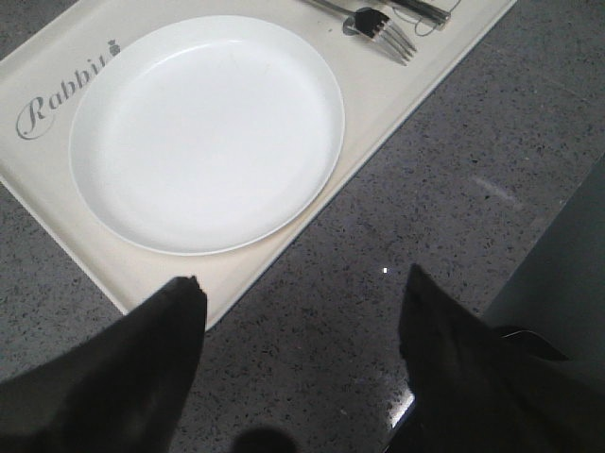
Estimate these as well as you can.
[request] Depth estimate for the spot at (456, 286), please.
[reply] 27.3 centimeters
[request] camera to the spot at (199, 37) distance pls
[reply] 34.9 centimeters
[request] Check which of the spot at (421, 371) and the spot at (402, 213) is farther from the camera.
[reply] The spot at (402, 213)
